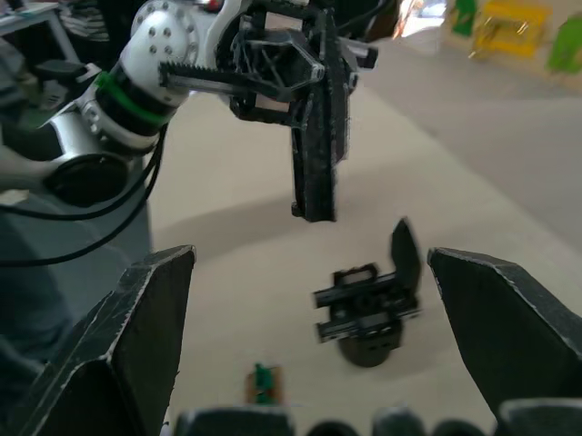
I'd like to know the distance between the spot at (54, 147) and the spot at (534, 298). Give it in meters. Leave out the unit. 0.327
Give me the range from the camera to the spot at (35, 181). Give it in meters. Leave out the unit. 0.282
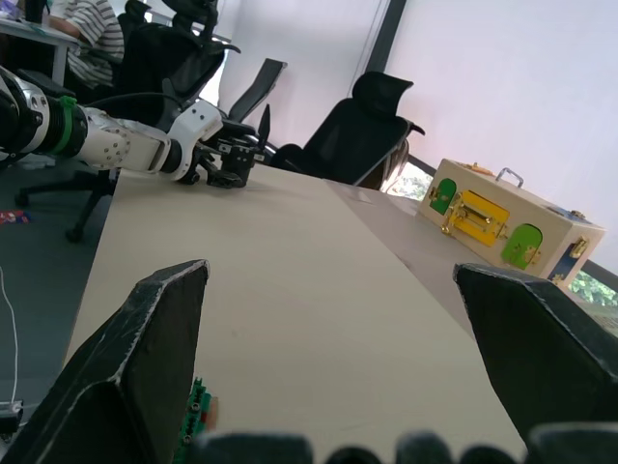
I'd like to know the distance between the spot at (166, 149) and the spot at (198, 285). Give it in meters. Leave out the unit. 0.440
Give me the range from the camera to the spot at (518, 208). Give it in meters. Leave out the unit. 0.674
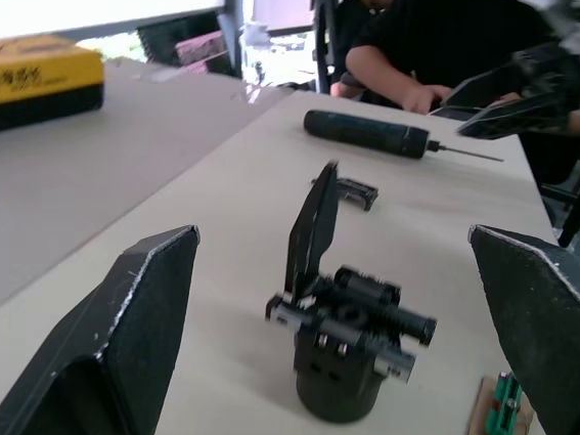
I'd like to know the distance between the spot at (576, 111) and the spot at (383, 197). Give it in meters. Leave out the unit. 0.190
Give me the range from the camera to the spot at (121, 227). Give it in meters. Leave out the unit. 0.356
